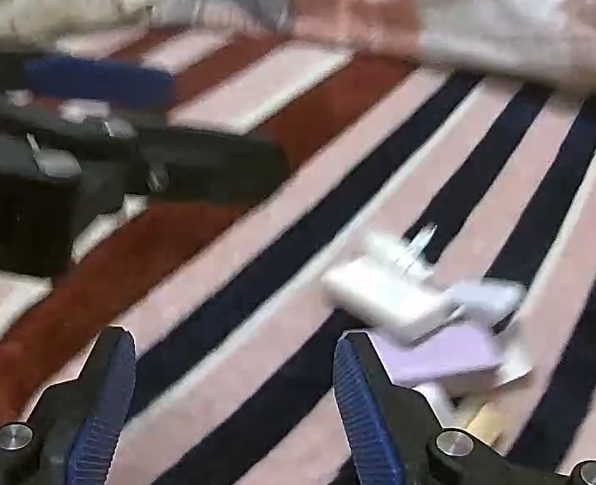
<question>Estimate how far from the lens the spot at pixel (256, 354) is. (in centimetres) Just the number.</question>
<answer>30.6</answer>
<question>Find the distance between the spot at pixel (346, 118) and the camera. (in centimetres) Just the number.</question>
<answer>46.0</answer>
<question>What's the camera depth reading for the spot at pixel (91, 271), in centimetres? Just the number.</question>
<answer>35.5</answer>
